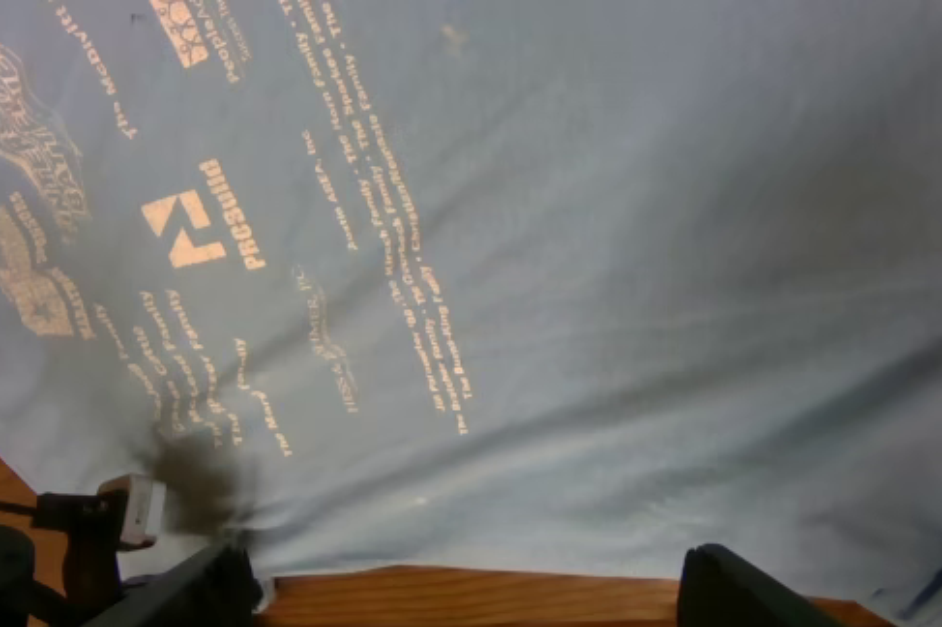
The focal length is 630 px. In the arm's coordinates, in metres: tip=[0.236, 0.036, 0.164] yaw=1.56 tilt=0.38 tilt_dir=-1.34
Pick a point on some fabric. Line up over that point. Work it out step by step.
Fabric: pixel (529, 287)
Where the gripper would land: (637, 224)
Gap right in the image ≈ -0.041 m
Gap up in the image ≈ -0.033 m
Image right, in the arm's axes = (cos(yaw), sin(yaw)) = (cos(1.56), sin(1.56)) = (0.011, 1.000)
Image up, in the arm's axes = (-sin(yaw), cos(yaw)) = (-1.000, 0.011)
Move = gap right * image right + gap up * image up = -0.041 * (0.011, 1.000) + (-0.033) * (-1.000, 0.011) = (0.033, -0.041) m
Target = tip + move = (0.236, 0.036) + (0.033, -0.041) = (0.269, -0.005) m
Length of the move = sqrt(0.033^2 + (-0.041)^2) = 0.053 m
Already lined up (within 0.02 m)? 0.053 >= 0.02, so no
